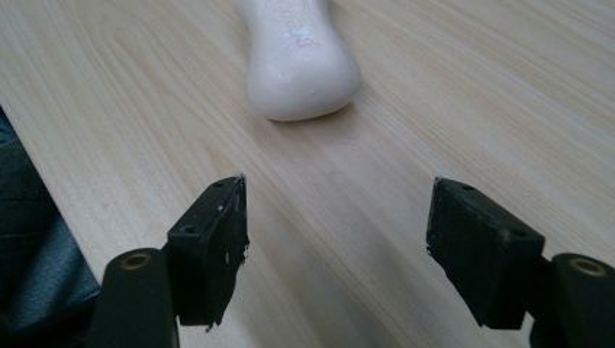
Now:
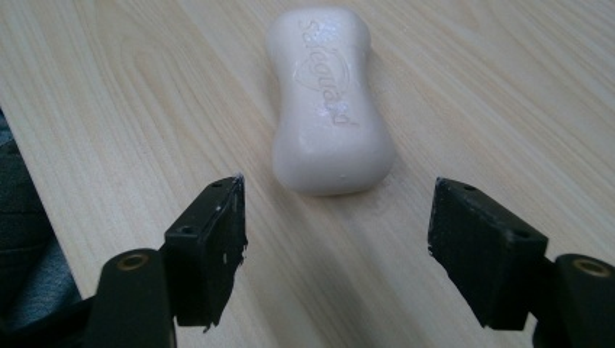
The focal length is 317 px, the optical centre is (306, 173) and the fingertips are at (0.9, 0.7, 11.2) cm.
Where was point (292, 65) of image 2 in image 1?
[257, 6]
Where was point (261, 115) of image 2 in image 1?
[236, 66]
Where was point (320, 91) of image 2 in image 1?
[284, 21]
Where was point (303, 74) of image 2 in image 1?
[268, 11]
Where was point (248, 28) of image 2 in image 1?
out of view
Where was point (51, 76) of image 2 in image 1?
[38, 57]
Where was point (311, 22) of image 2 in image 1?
out of view
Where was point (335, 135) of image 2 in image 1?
[301, 53]
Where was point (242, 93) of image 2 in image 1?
[216, 49]
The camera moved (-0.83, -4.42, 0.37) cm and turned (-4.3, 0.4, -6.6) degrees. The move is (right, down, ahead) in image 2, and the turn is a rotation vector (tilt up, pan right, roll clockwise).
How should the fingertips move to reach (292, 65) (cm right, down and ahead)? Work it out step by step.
Same point in image 1: (257, 6)
Lens distortion: small
Without the rotation = (257, 6) rotated by (4.3, -0.4, 6.6) degrees = (274, -31)
Disparity in y = -31 − 65 = -96 px
Pixels from centre = -31 − 173 = -204 px
Depth = (focal length × move down − pixels from centre × move ahead) / disparity = (317 × (-4.42) − (-204) × 0.37) / (-96) = (-1401.14 − (-75.48)) / (-96) = -1325.66 / (-96) = 13.8 cm
Right of the camera = (x − centre x) × depth / focal length = (292 − 306) × 13.8 / 317 = -0.6 cm
Down from the camera = (y − centre y) × depth / focal length = (65 − 173) × 13.8 / 317 = -4.7 cm
Offset = (right, down, depth) − fingertips = (-0.6, -4.7, 13.8) − (0.9, 0.7, 11.2) = (-1.5, -5.4, 2.6) cm
Would closing now pinch that exact spot? no
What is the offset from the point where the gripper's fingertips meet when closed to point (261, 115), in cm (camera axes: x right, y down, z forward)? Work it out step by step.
Same point in image 1: (236, 66)
Lens distortion: small
Without the rotation = (236, 66) rotated by (4.3, -0.4, 6.6) degrees = (246, 31)
Disparity in y = 31 − 115 = -84 px
Pixels from centre = 31 − 173 = -142 px
Depth = (focal length × move down − pixels from centre × move ahead) / disparity = (317 × (-4.42) − (-142) × 0.37) / (-84) = (-1401.14 − (-52.54)) / (-84) = -1348.6 / (-84) = 16.1 cm
Right of the camera = (x − centre x) × depth / focal length = (261 − 306) × 16.1 / 317 = -2.3 cm
Down from the camera = (y − centre y) × depth / focal length = (115 − 173) × 16.1 / 317 = -2.9 cm
Offset = (right, down, depth) − fingertips = (-2.3, -2.9, 16.1) − (0.9, 0.7, 11.2) = (-3.2, -3.6, 4.9) cm
Would closing now pinch that exact spot? no
